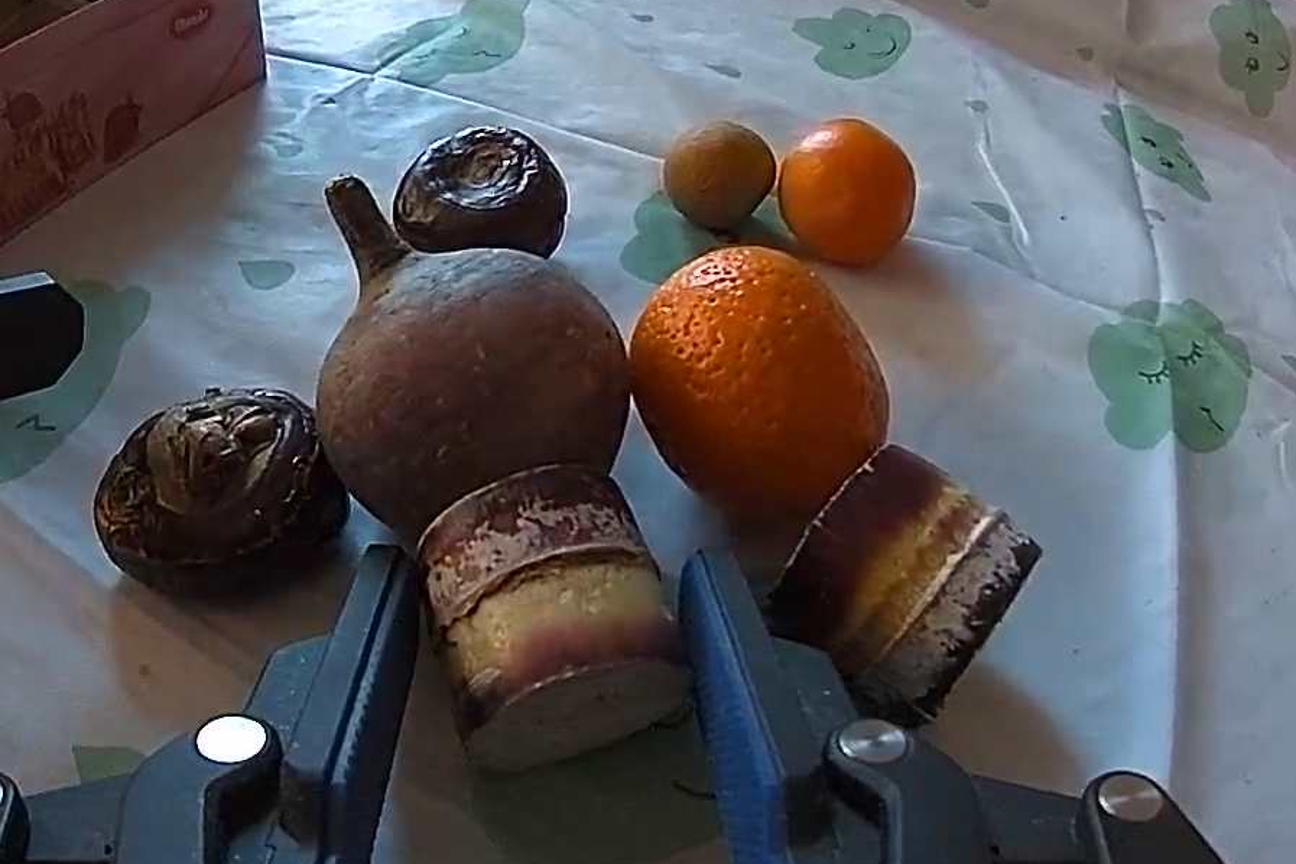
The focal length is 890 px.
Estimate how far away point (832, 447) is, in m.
0.127
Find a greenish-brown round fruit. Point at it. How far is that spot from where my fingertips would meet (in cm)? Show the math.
Where the fingertips would meet: pixel (548, 584), depth ~ 12.9 cm
Greenish-brown round fruit: pixel (720, 172), depth ~ 20.3 cm
Forward = object depth - fingertip depth = 20.3 - 12.9 = 7.4 cm
Right of the fingertips ~ 4.1 cm
Down from the fingertips ~ -7.6 cm
Total distance = sqrt(forward**2 + right**2 + down**2) = sqrt(7.4**2 + 4.1**2 + (-7.6)**2) = 11.4 cm
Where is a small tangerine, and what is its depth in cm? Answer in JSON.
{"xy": [845, 191], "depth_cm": 19.2}
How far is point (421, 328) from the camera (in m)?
0.120
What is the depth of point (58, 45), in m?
0.196
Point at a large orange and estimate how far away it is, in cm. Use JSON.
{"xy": [756, 379], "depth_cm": 12.8}
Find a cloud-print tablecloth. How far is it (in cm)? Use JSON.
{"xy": [1182, 155], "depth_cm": 26.8}
